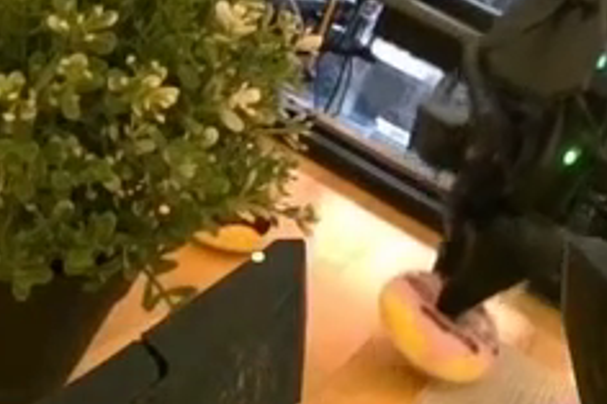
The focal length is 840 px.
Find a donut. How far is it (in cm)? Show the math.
Pixel: (446, 346)
Edges: (381, 291), (489, 365)
Size in the image = √((489 − 381)² + (365 − 291)²) = 131 px
Actual size ≈ 8.6 cm
Distance = focal length × actual size / size in the image = 840 × 8.6 / 131 = 55.1 cm
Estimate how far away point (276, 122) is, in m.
0.33
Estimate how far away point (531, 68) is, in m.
0.47
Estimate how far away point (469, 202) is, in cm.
53.0
